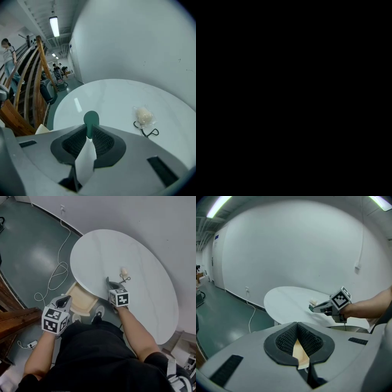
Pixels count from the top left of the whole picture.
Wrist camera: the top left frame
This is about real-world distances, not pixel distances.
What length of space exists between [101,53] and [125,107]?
86.2 centimetres

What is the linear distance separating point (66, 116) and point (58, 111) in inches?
2.13

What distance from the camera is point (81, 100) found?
0.27 metres

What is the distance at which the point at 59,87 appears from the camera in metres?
2.02

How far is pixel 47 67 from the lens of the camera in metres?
1.45

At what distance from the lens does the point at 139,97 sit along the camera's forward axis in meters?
0.26

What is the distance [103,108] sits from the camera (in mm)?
221

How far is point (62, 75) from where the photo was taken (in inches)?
119.37

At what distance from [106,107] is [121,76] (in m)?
0.54

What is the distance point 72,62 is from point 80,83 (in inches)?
51.75

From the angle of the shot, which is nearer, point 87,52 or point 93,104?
point 93,104

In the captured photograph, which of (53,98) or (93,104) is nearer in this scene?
(93,104)

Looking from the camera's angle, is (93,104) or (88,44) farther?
(88,44)

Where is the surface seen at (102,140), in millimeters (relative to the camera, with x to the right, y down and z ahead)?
(9, 68, 81)

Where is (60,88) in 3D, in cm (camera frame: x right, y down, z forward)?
(-156.3, -39.4, 208.2)

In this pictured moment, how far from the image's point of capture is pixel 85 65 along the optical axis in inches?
56.77

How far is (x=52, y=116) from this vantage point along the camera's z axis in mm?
1082
